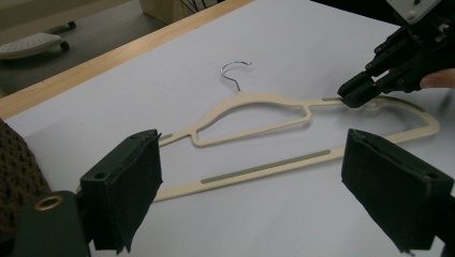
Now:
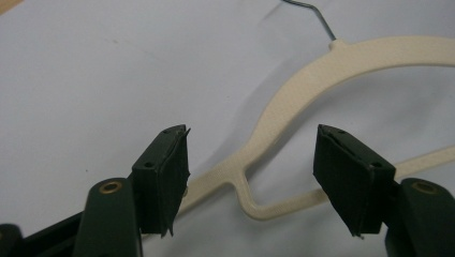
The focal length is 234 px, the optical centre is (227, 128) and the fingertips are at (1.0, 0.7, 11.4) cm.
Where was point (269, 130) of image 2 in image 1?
[209, 117]
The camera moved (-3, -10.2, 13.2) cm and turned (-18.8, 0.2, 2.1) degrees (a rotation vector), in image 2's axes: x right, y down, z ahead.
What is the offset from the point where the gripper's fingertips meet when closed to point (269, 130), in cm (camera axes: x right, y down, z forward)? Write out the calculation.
In image 1: (209, 117)
Lens distortion: small
With the camera's turn undone = (209, 117) rotated by (18.8, -0.2, -2.1) degrees = (205, 37)
Parallax in y = 37 - 130 = -93 px
Pixels from centre = 37 - 128 = -91 px
Depth = (focal length * move down - pixels from centre * move ahead) / parallax = (234 * (-10.2) - (-91) * 13.2) / (-93) = (-2386.8 - (-1201.2)) / (-93) = -1185.6 / (-93) = 12.7 cm
Right of the camera = (x - centre x) * depth / focal length = (269 - 227) * 12.7 / 234 = 2.3 cm
Down from the camera = (y - centre y) * depth / focal length = (130 - 128) * 12.7 / 234 = 0.1 cm
From the fingertips = (right, down, depth) - fingertips = (2.3, 0.1, 12.7) - (1.0, 0.7, 11.4) = (1.3, -0.6, 1.3) cm
Between the fingers? no
